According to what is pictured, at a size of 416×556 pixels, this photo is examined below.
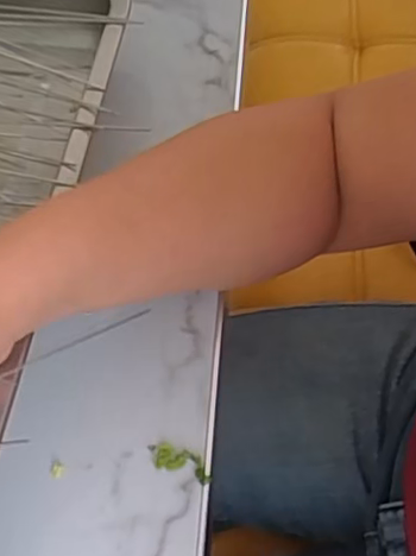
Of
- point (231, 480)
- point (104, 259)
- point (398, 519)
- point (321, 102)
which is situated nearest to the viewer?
point (104, 259)

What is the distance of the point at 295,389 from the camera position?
0.56 meters

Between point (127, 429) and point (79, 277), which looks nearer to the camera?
point (79, 277)

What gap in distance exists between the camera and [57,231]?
298mm

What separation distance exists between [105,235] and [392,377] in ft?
1.02

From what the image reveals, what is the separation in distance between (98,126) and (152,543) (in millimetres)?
224

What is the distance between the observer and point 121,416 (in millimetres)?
375

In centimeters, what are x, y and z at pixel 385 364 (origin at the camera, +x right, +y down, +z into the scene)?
(14.3, 6.9, 55.0)

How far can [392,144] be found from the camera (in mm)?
356

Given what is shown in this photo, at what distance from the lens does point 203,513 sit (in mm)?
353

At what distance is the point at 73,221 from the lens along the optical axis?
30.4cm

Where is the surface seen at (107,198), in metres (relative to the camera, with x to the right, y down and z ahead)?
(-0.045, -0.036, 0.321)

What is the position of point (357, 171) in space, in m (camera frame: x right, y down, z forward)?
(0.082, -0.059, 0.376)

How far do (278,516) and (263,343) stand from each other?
0.478 feet

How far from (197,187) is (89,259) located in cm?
6.5

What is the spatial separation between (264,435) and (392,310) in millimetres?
159

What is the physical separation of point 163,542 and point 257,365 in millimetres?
248

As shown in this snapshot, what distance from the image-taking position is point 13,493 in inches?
14.15

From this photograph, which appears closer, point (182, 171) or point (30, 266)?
point (30, 266)

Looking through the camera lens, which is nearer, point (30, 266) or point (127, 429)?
point (30, 266)

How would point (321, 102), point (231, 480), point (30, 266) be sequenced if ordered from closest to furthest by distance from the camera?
1. point (30, 266)
2. point (321, 102)
3. point (231, 480)

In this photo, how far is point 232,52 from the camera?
1.596ft

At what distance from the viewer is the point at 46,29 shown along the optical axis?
47.9cm
